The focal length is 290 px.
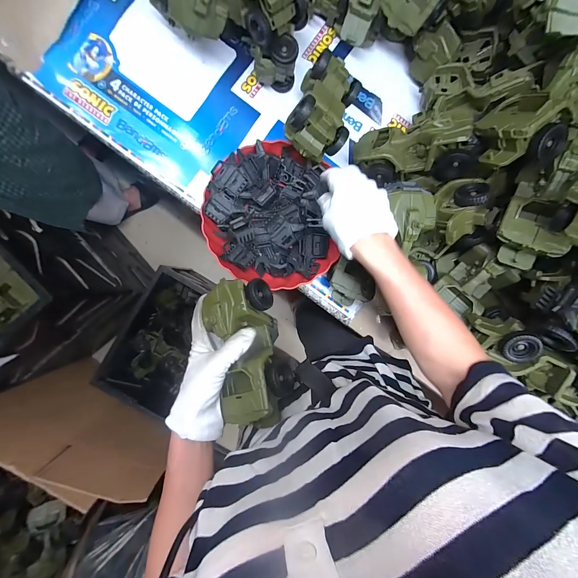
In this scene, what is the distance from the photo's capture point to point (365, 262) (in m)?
0.35

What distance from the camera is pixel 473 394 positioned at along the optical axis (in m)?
0.30

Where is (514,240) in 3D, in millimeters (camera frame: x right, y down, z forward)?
(285, -61, 367)

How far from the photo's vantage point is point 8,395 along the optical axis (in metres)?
0.77

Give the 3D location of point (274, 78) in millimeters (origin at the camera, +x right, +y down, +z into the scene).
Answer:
(-26, -362, 499)

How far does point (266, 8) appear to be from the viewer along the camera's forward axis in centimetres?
40.1

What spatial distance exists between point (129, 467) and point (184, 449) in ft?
2.23

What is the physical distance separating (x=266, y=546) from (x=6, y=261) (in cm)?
67.2

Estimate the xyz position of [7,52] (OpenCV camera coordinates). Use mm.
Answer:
(-488, -410, 504)

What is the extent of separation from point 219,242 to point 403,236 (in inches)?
11.61

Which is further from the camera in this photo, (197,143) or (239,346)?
(197,143)

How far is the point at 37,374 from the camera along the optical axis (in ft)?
2.86

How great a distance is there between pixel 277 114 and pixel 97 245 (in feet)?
2.40

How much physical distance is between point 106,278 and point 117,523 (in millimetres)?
694

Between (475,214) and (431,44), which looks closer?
(475,214)

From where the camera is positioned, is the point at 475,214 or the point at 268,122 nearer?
the point at 475,214

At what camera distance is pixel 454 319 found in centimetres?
33.8

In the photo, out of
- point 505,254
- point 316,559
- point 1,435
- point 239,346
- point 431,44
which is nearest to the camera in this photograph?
point 316,559

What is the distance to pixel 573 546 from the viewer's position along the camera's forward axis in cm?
14.6

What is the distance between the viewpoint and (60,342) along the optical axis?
2.812 ft

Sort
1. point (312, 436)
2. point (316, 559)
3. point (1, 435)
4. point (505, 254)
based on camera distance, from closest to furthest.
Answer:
point (316, 559) → point (312, 436) → point (505, 254) → point (1, 435)

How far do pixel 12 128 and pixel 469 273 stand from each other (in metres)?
0.91

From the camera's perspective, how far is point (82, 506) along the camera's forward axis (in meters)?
0.67
